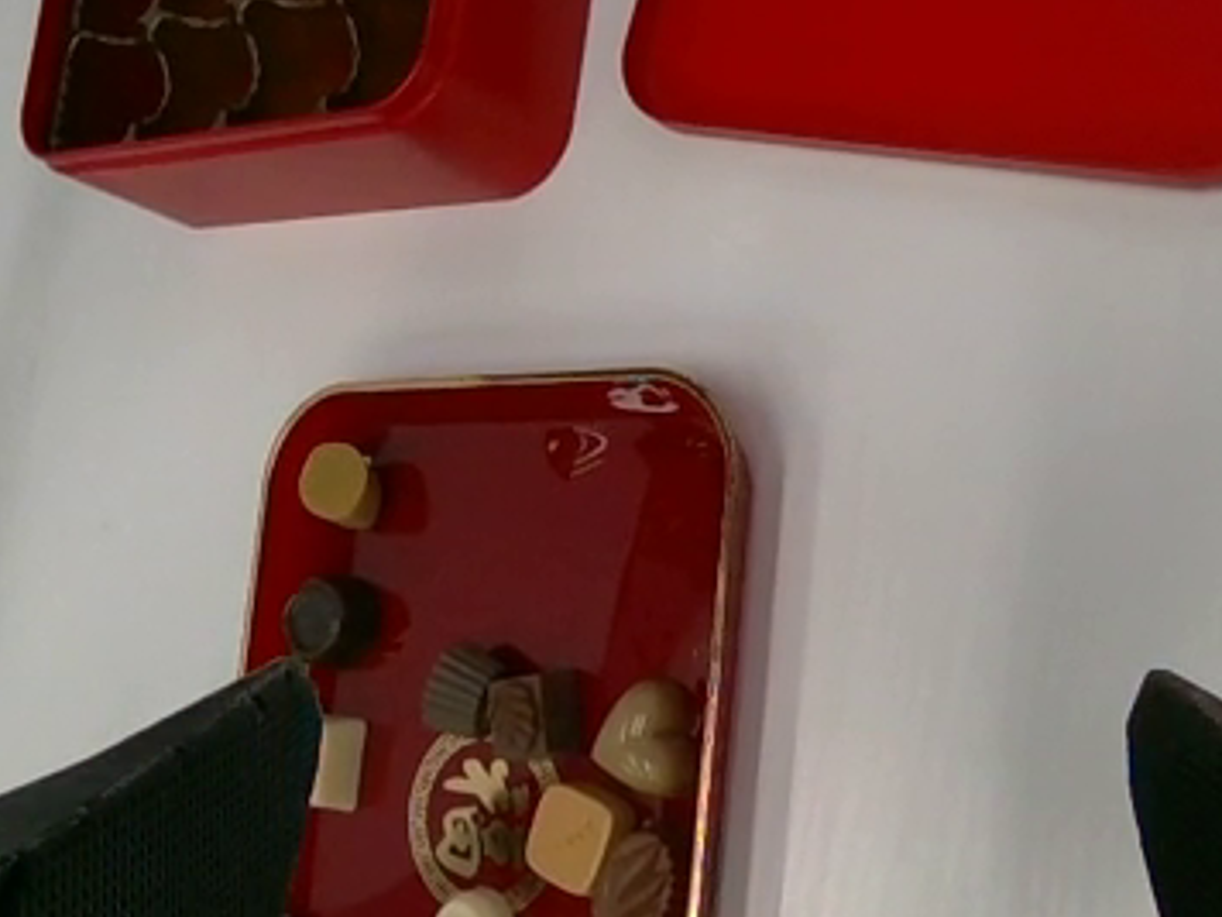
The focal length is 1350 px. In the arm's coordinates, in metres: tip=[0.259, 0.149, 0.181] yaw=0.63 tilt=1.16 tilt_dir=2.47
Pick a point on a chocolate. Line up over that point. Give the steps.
Chocolate: at (331, 623)
Spot straight below the gripper: (1125, 762)
Error right in the image ≈ -0.222 m
Error up in the image ≈ 0.043 m
Image right, in the arm's axes = (cos(yaw), sin(yaw)) = (cos(0.63), sin(0.63)) = (0.808, 0.589)
Image up, in the arm's axes = (-sin(yaw), cos(yaw)) = (-0.589, 0.808)
Move = error right × image right + error up × image up = -0.222 × (0.808, 0.589) + 0.043 × (-0.589, 0.808) = (-0.205, -0.096) m
New position = tip + move = (0.259, 0.149) + (-0.205, -0.096) = (0.054, 0.053) m
Distance to move = √((-0.205)² + (-0.096)²) = 0.226 m
Lined up before moving (within 0.02 m)? 0.226 ≥ 0.02, so no
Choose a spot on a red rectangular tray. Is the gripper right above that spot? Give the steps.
Red rectangular tray: at (475, 125)
Spot straight below the gripper: (1125, 762)
Error right in the image ≈ -0.157 m
Error up in the image ≈ 0.173 m
Image right, in the arm's axes = (cos(yaw), sin(yaw)) = (cos(0.63), sin(0.63)) = (0.808, 0.589)
Image up, in the arm's axes = (-sin(yaw), cos(yaw)) = (-0.589, 0.808)
Move = error right × image right + error up × image up = -0.157 × (0.808, 0.589) + 0.173 × (-0.589, 0.808) = (-0.229, 0.047) m
New position = tip + move = (0.259, 0.149) + (-0.229, 0.047) = (0.030, 0.196) m
Distance to move = √((-0.229)² + 0.047²) = 0.234 m
Lined up (within 0.02 m)? 0.234 ≥ 0.02, so no
